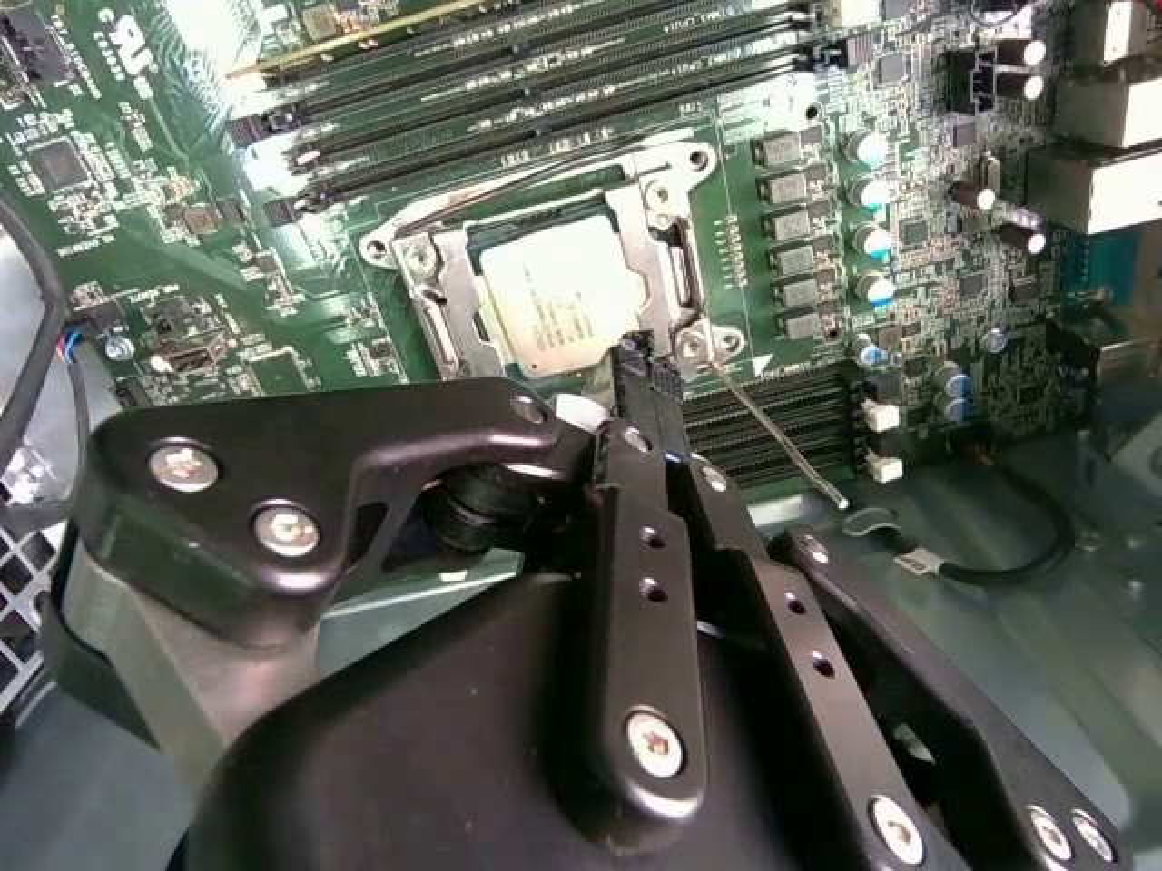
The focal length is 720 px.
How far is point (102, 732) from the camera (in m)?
0.243
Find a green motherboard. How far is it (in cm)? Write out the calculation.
Position in the image: (284, 195)
Opposite edges: (44, 242), (1066, 242)
Size in pixels = 1066 - 44 = 1022 px
Real size ≈ 29.8 cm
Depth = focal length × real size / size in pixels = 720 × 29.8 / 1022 = 21.0 cm
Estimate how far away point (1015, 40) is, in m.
0.179
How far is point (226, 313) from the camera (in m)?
0.215
